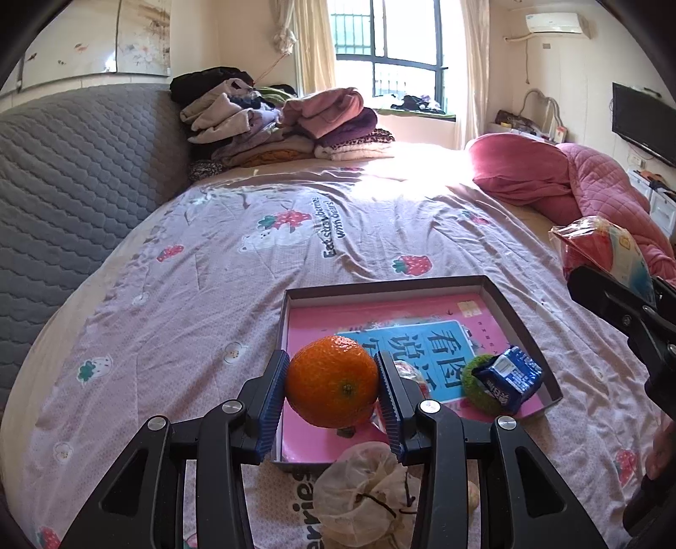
Q1. From the viewpoint of this shot, is the shallow dark tray near column 389, row 286 under 200 mm away? Yes or no?
A1. no

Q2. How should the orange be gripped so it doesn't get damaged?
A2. Gently but firmly, without squeezing hard.

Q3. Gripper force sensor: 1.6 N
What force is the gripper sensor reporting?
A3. 1.6 N

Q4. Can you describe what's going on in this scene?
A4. A black gripper is holding an orange above a shallow, dark-rimmed box on a bed with a strawberry-patterned sheet. The box holds a few small items, including a blue packet and something round and green. Folded clothes are piled at the back of the bed, near a bright window.

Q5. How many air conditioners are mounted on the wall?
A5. There is one air conditioner on the wall.

